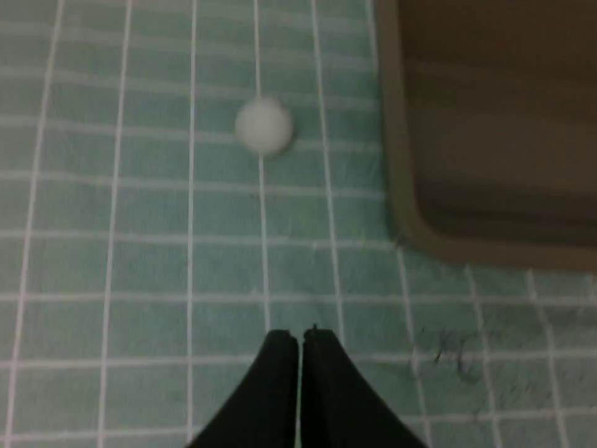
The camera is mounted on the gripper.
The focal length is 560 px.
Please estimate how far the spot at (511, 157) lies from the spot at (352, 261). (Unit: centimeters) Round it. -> around 16 centimeters
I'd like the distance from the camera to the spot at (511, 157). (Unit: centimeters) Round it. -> around 44 centimeters
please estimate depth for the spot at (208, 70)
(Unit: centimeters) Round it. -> around 41 centimeters
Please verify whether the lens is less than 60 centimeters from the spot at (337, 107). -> yes
